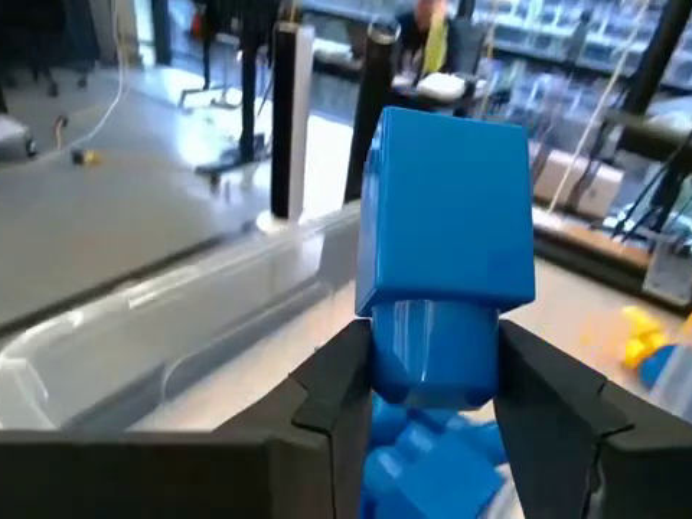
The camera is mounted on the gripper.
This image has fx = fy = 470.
> Which of the point at column 591, row 94 or the point at column 604, row 131 is the shorter distance from the camera?
a. the point at column 604, row 131
b. the point at column 591, row 94
a
> What's the 3D distance the point at column 691, row 238 to the point at column 632, row 193?
a. 8.8 feet
b. 17.7 feet
a
> Can you tell if the point at column 29, row 320 is more than 12 feet away from the camera?
a. Yes
b. No
b
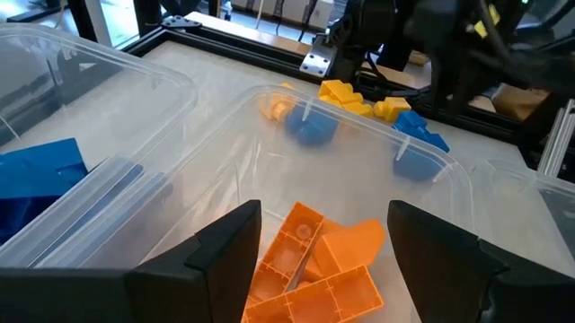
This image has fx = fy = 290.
> Which of the point at column 207, row 279 or the point at column 36, row 17 is the shorter distance from the camera?
a. the point at column 207, row 279
b. the point at column 36, row 17
a
> What's the 3D distance the point at column 473, row 298 to the point at column 207, row 279?
0.2 feet.
> Can you tell if the point at column 72, row 48 is more than 2 feet away from the camera?
a. No
b. Yes
a
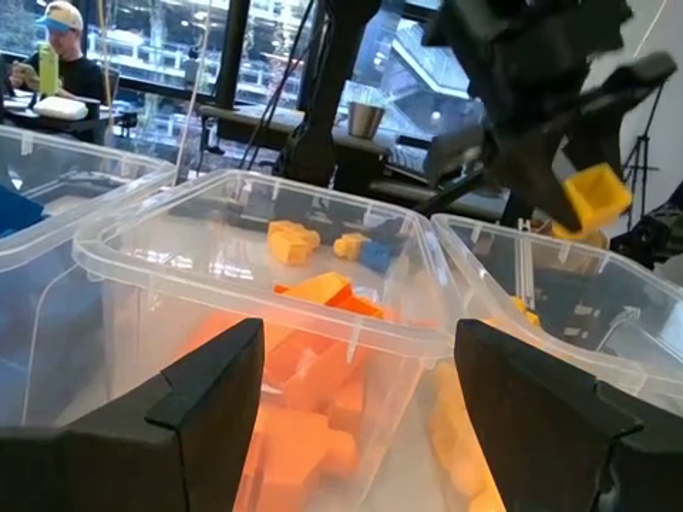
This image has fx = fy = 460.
> Which of the point at column 162, row 148 or the point at column 678, row 336 is the shorter distance from the camera?
a. the point at column 162, row 148
b. the point at column 678, row 336
b
> What's the 3D distance the point at column 162, row 148 to the point at column 628, row 336?
a. 10.8 feet
b. 22.0 feet
a
> Can you tell if the point at column 185, row 394 is more than 0.09 feet away from the camera?
a. Yes
b. No
a
